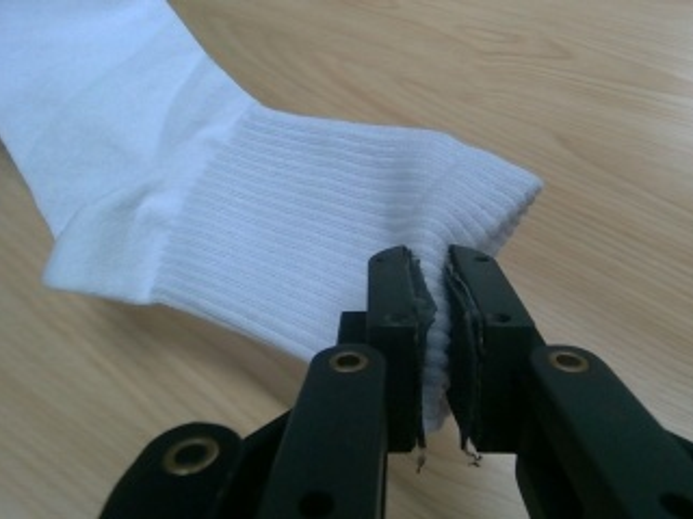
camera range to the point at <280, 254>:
12.7 cm
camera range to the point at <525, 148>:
19.3 cm
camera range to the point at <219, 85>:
18.3 cm
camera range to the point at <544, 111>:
20.0 cm
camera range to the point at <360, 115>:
22.1 cm
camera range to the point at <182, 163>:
16.9 cm
